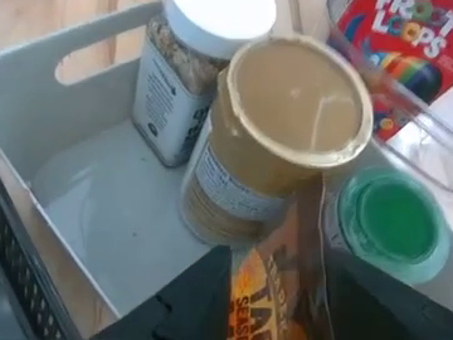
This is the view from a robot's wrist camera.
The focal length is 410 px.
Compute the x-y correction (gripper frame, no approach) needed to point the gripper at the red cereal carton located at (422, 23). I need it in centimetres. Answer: 7.9 cm to the right / 6.4 cm up
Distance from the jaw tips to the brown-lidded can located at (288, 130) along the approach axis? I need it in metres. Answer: 0.046 m
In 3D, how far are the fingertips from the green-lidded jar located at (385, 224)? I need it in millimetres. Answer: 50 mm
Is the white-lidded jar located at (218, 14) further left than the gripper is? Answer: yes
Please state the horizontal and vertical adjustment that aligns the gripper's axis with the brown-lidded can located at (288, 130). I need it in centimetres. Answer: 0.4 cm to the right / 2.6 cm up
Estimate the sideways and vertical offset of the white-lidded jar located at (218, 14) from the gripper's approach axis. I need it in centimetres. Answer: 2.2 cm to the left / 6.5 cm up
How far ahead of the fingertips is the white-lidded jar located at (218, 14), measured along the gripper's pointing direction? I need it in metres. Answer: 0.074 m
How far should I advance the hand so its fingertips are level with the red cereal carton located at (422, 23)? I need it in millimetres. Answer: 132 mm
